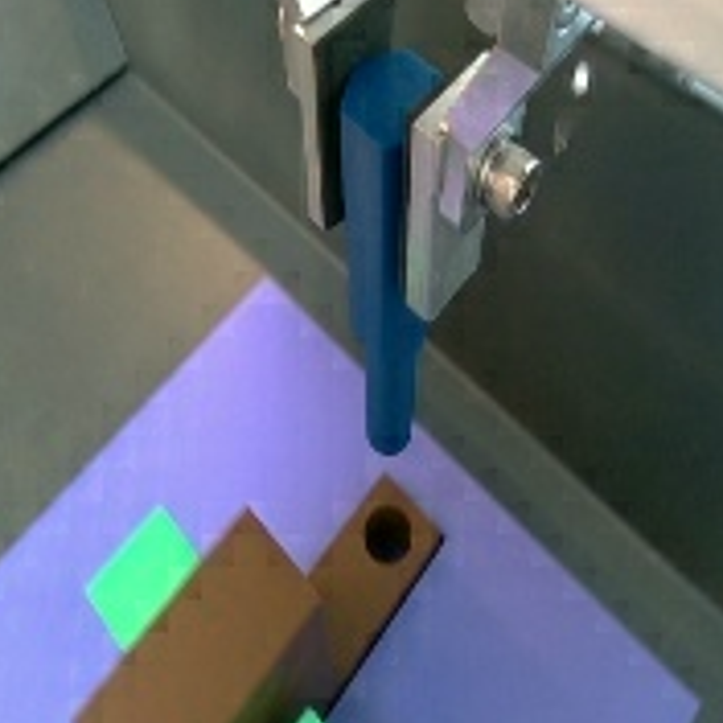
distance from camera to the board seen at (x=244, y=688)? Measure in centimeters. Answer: around 16.1 centimeters
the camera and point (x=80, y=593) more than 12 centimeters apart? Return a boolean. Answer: true
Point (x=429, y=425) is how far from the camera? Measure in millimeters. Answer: around 344 millimeters
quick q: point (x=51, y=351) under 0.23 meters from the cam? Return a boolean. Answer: false
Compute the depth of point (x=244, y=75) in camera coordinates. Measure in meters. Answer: around 0.386 meters
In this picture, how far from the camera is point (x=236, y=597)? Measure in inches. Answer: around 6.7 inches
